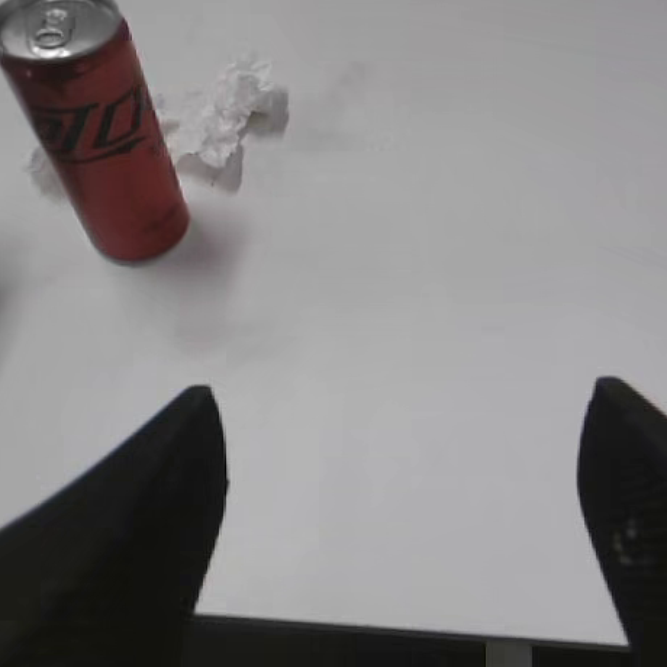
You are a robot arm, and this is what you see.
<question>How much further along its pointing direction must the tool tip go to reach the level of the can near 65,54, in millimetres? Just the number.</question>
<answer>212</answer>
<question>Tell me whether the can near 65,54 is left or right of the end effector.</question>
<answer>left</answer>
